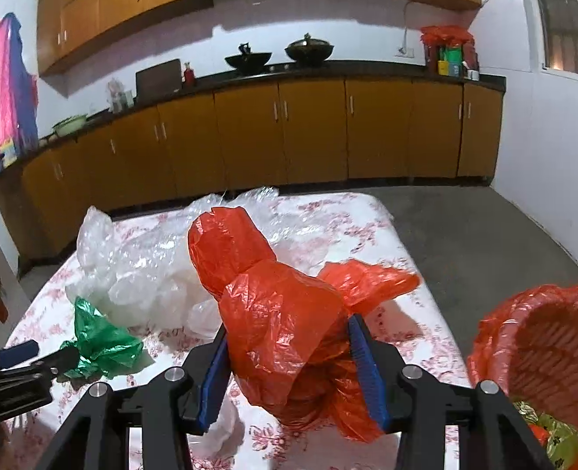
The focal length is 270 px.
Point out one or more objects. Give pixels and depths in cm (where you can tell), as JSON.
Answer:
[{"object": "green bag", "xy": [104, 341], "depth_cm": 17.8}, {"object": "lined basket", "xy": [567, 363]}, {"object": "orange bag", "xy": [282, 315], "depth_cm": 9.1}]

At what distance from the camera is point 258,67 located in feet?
4.99

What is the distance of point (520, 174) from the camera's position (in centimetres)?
127.5

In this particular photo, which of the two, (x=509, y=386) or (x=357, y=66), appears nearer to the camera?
(x=509, y=386)

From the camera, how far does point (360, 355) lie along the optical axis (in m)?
0.09

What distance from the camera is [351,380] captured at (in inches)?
3.70

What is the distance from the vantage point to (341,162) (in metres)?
1.60

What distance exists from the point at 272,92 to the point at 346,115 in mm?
443

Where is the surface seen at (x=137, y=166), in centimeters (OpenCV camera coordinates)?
(-101.6, -47.5, 158.3)

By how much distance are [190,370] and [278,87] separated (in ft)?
5.13

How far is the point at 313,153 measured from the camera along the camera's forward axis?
61.97 inches

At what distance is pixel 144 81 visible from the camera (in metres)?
1.70

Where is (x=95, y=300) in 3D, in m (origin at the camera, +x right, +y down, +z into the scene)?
(-0.182, 0.058, 0.201)

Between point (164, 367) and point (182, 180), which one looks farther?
point (182, 180)

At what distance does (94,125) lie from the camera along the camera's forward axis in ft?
4.60

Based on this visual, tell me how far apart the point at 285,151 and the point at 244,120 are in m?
0.31

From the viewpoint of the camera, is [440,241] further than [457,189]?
No

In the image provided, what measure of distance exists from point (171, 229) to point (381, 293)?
19.0 centimetres
